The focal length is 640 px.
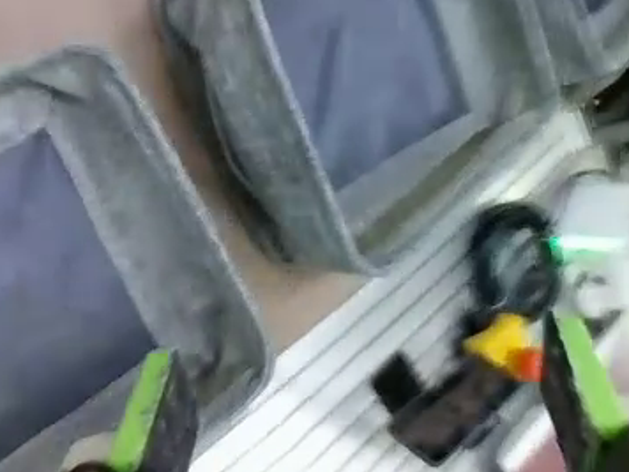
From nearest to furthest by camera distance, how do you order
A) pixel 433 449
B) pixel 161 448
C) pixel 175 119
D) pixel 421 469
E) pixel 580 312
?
1. pixel 161 448
2. pixel 175 119
3. pixel 433 449
4. pixel 421 469
5. pixel 580 312

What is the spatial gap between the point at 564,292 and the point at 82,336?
0.691m

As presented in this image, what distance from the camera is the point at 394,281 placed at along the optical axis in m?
0.709

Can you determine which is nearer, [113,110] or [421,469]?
[113,110]

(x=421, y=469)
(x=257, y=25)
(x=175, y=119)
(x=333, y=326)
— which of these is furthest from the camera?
(x=421, y=469)

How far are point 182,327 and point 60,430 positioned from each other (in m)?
0.102

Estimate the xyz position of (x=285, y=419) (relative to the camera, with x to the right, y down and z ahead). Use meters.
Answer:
(-0.030, 0.184, 0.625)

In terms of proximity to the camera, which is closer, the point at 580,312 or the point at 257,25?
the point at 257,25

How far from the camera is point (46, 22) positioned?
1.206 feet

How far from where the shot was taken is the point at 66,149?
1.204ft

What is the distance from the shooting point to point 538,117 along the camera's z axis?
54.3cm

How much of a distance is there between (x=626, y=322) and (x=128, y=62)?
2.645 feet

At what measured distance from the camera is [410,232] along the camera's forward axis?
436 millimetres

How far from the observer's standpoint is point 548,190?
34.18 inches

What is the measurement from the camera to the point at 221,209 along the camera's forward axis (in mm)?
437

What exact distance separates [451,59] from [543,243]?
0.374 metres

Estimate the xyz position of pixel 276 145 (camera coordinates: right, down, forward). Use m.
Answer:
(-0.022, -0.052, 0.370)

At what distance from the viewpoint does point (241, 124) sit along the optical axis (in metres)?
0.377

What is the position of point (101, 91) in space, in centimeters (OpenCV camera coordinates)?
(-12.0, -7.9, 33.9)

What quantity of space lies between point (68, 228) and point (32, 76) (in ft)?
0.309

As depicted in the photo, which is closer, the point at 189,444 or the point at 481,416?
the point at 189,444

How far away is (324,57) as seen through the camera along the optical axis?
1.578 feet

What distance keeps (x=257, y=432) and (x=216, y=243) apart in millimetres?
321
